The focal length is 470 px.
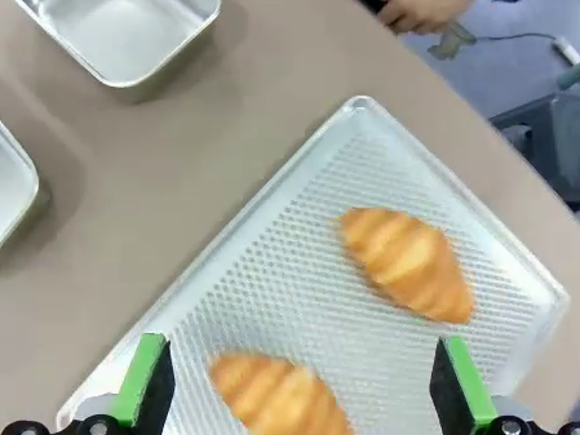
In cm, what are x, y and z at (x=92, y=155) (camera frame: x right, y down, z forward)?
(-17.3, -5.4, 38.3)

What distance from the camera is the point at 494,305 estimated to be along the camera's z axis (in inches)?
16.52

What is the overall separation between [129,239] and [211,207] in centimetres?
7.5

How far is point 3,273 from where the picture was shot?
1.170ft

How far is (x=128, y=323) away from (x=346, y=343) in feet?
0.61

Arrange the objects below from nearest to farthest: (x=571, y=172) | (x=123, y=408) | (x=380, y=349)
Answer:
(x=123, y=408) < (x=380, y=349) < (x=571, y=172)

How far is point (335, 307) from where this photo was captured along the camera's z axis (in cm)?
39.6

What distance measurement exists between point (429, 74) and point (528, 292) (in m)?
0.24

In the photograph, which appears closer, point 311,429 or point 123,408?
point 123,408

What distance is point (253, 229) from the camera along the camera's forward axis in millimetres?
394

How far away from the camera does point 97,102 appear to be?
390 millimetres

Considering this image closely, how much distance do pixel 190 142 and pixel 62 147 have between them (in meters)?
0.12

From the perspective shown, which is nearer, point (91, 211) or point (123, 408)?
point (123, 408)

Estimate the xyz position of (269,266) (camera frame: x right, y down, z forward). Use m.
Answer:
(-0.018, 0.041, 0.393)

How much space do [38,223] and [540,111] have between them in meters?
1.13

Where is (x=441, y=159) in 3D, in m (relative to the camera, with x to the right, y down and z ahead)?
(0.146, -0.056, 0.433)

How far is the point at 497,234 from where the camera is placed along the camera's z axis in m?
0.43

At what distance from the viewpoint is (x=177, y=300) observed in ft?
1.24

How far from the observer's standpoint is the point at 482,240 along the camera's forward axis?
42.7 cm

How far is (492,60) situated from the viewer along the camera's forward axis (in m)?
1.52

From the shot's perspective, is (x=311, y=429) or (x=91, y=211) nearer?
(x=311, y=429)

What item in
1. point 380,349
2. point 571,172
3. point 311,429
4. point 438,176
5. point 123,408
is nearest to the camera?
point 123,408

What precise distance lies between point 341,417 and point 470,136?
296 mm
